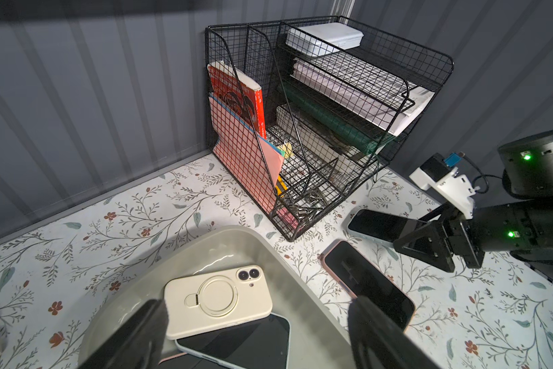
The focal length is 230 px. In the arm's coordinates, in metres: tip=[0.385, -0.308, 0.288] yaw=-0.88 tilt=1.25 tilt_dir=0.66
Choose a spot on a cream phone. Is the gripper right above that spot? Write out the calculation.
Cream phone: pixel (217, 299)
Going straight down, the gripper lands: below the picture
Offset right in the picture ~ -0.032 m
Offset up in the picture ~ 0.086 m
Picture right, in the arm's axes = (cos(yaw), sin(yaw)) = (cos(-0.88), sin(-0.88)) = (0.637, -0.771)
Picture up, in the arm's axes = (-sin(yaw), cos(yaw)) = (0.771, 0.637)
Move = offset right * picture right + offset up * picture up = -0.032 * (0.637, -0.771) + 0.086 * (0.771, 0.637) = (0.046, 0.079) m
Target = tip + move = (0.385, -0.308) + (0.046, 0.079) = (0.431, -0.229) m
Distance to move = sqrt(0.046**2 + 0.079**2) = 0.091 m
Lined up (within 0.02 m)? 0.091 >= 0.02, so no
